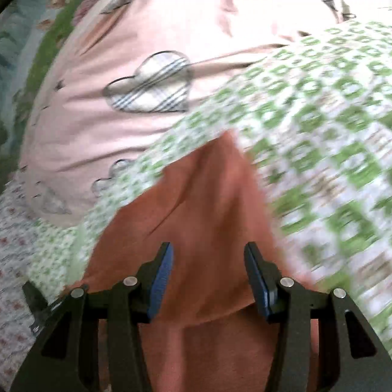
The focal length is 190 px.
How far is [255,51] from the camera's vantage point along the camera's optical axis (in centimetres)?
29.7

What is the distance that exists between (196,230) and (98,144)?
38.9 cm

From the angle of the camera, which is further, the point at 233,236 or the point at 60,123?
the point at 60,123

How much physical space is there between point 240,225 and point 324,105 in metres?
0.179

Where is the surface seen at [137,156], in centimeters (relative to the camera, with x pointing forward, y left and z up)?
(48.9, 16.2, 10.8)

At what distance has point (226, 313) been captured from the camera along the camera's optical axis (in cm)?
13.6

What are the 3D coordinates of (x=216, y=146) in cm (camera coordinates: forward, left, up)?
(25.6, -2.9, 7.1)

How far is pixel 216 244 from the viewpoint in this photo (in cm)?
18.7

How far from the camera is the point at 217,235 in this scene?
19.1 centimetres

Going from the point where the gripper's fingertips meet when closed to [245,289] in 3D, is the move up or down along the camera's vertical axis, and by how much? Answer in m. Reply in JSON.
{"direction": "down", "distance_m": 0.040}

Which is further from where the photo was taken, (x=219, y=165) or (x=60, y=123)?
(x=60, y=123)

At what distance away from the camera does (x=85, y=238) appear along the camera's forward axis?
55.5 cm

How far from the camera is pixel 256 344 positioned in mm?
105

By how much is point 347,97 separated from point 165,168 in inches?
12.04

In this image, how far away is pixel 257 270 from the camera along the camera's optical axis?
0.084 metres

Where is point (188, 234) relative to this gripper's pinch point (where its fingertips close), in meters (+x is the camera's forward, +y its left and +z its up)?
(0.096, 0.018, -0.008)

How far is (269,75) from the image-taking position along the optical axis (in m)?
0.263

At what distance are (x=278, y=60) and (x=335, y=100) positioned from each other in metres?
0.183

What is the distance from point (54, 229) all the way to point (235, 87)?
87.4cm

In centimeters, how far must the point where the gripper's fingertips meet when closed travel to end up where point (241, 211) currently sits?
6.9

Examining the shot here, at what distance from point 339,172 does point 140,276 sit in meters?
0.174

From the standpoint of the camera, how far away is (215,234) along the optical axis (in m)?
0.194

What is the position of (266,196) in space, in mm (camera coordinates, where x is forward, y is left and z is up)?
(186, -74, 0)

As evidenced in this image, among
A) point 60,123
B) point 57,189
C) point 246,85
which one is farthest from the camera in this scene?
point 57,189

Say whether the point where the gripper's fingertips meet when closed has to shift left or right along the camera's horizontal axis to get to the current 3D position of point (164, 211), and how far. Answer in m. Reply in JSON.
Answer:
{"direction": "left", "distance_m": 0.063}

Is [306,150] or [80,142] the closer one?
[306,150]

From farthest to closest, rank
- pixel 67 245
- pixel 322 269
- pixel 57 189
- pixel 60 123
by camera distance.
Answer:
pixel 67 245
pixel 57 189
pixel 60 123
pixel 322 269
